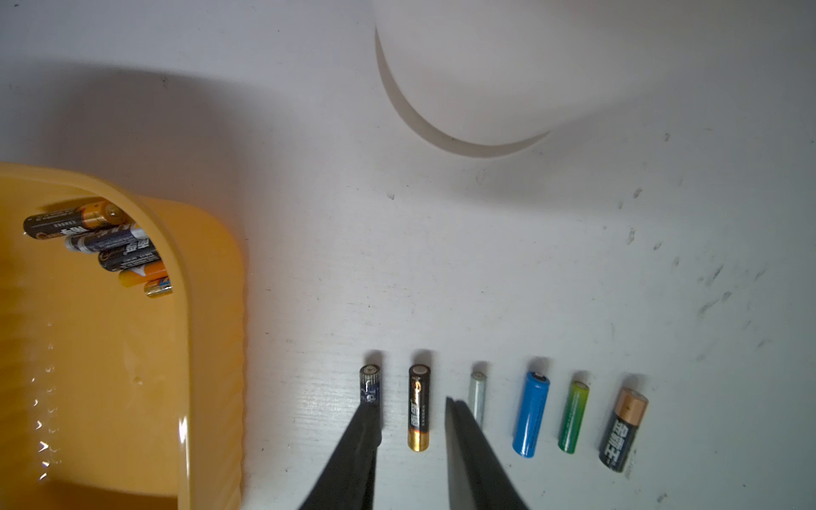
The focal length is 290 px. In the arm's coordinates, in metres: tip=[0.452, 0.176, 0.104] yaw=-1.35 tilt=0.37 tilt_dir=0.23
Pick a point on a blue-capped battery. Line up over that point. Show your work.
Blue-capped battery: at (536, 386)
Where the gripper would land: (409, 322)
Error right in the image ≈ 0.078 m
Error up in the image ≈ -0.035 m
Image right, in the arm's axes = (cos(yaw), sin(yaw)) = (cos(-1.35), sin(-1.35)) = (0.219, -0.976)
Image up, in the arm's axes = (-sin(yaw), cos(yaw)) = (0.976, 0.219)
Move = error right × image right + error up × image up = 0.078 × (0.219, -0.976) + (-0.035) × (0.976, 0.219) = (-0.017, -0.084) m
Target = tip + move = (0.452, 0.176) + (-0.017, -0.084) = (0.435, 0.092) m
Length of the move = √((-0.017)² + (-0.084)²) = 0.086 m
Lined up to begin with (within 0.02 m)? 0.086 ≥ 0.02, so no
